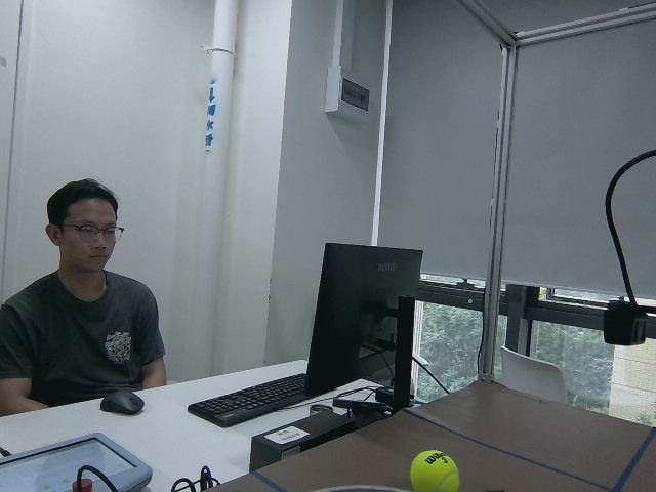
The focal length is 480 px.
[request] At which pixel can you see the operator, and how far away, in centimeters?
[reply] 78,308, 144 cm
